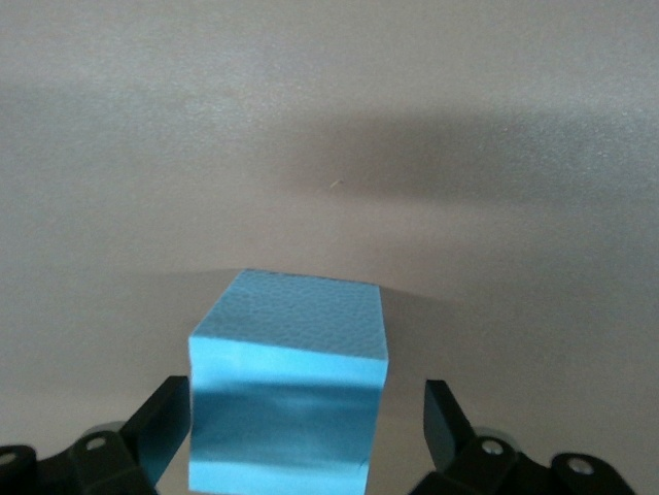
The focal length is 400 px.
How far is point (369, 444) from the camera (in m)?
0.120
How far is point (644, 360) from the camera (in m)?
0.170
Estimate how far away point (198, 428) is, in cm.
12.1
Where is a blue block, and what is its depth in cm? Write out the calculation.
Position in the image: (289, 358)
Edge pixels: (192, 382), (383, 382)
Apparent size = 383 - 192 = 191 px
Real size ≈ 5.6 cm
Distance from the camera = focal length * real size / apparent size = 400 * 5.6 / 191 = 11.7 cm
